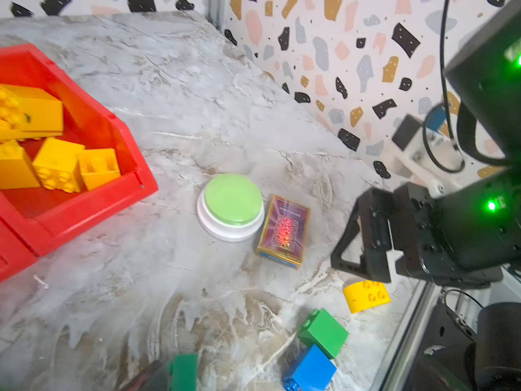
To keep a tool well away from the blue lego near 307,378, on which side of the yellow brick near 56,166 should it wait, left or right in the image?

left

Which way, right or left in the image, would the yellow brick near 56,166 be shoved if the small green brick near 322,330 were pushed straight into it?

left

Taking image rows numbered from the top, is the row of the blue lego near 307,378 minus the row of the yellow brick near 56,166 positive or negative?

positive

